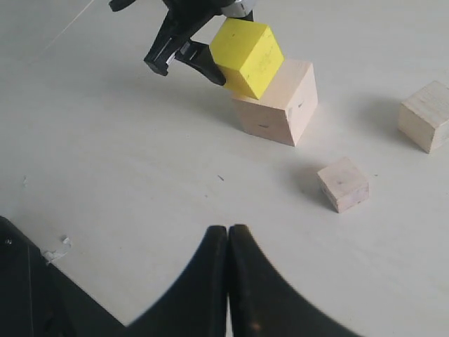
**Select right or left: where is the yellow cube seen at x=247, y=54 relative to the small cube seen at x=345, y=185 in the photo?
(1) right
(2) left**
(2)

**For the gripper to reach the yellow cube seen at x=247, y=54, is the correct image-space direction down or up?
(1) down
(2) up**
(2)

**In which horizontal direction in the image should the gripper be moved to line up with the large cube seen at x=278, y=117?
(1) right
(2) left**
(1)

**The small cube seen at x=345, y=185 is the goal: which vertical direction on screen gets the large cube seen at x=278, y=117 there?
(1) up
(2) down**
(2)

